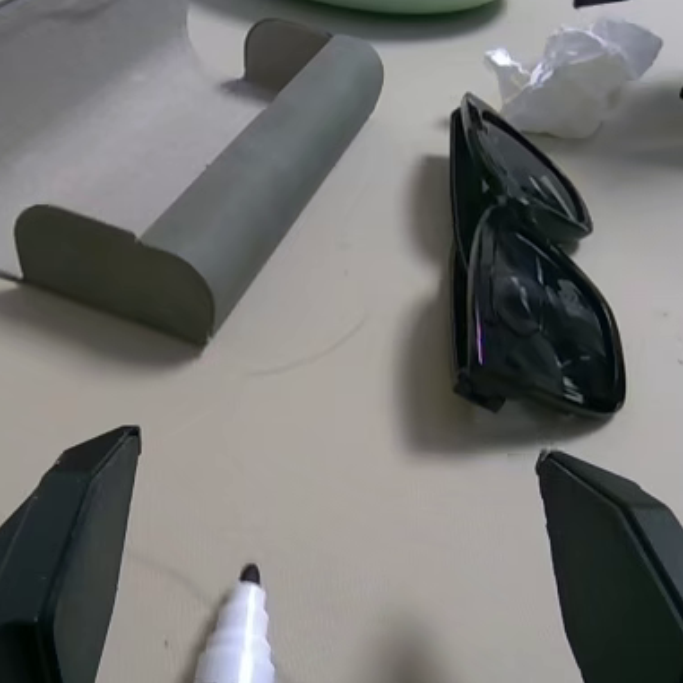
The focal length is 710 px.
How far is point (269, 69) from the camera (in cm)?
28.5
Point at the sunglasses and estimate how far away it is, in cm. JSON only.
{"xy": [529, 300], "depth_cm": 18.9}
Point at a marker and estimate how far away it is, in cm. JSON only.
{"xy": [232, 662], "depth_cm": 12.8}
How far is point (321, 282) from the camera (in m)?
0.219
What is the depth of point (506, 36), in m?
0.363
